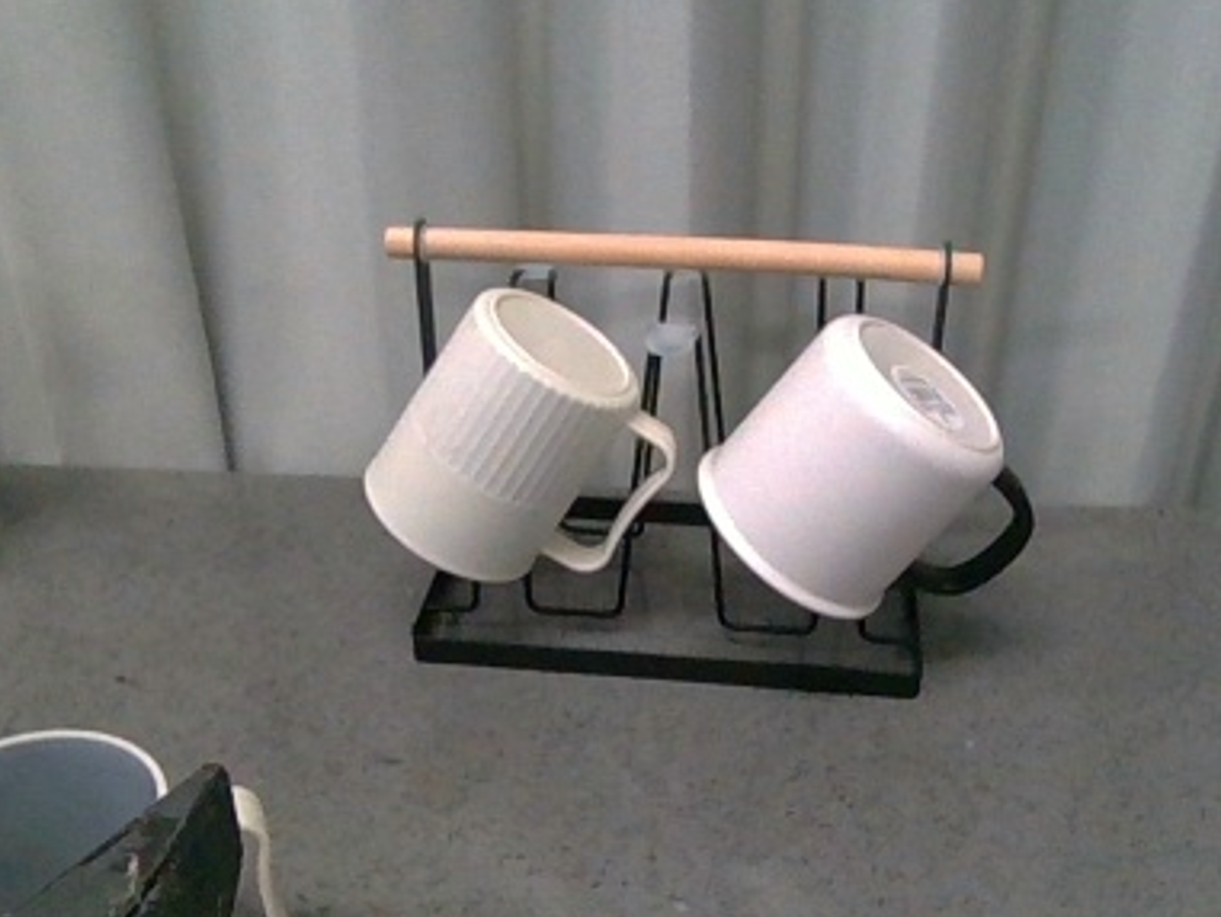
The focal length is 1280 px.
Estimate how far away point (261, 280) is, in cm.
67.2
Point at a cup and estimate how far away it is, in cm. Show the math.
Pixel: (527, 399)
Opposite edges: (451, 573), (605, 336)
Span in pixels = √((605 − 451)² + (573 − 336)²) = 283 px
Actual span ≈ 11.6 cm
Distance from the camera = focal length × actual span ÷ span in pixels = 1280 × 11.6 ÷ 283 = 52.5 cm
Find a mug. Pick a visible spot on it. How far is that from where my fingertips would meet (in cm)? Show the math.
Where the fingertips would meet: pixel (734, 799), depth ≈ 10.0 cm
Mug: pixel (870, 447), depth ≈ 46.5 cm
Ahead = object depth − fingertip depth = 46.5 − 10.0 = 36.5 cm
Right of the fingertips ≈ 7.8 cm
Down from the fingertips ≈ -4.6 cm
Straight-line distance = √(ahead² + right² + down²) = √(36.5² + 7.8² + (-4.6)²) = 37.6 cm
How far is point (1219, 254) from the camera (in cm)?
63.2
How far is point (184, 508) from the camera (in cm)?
68.9
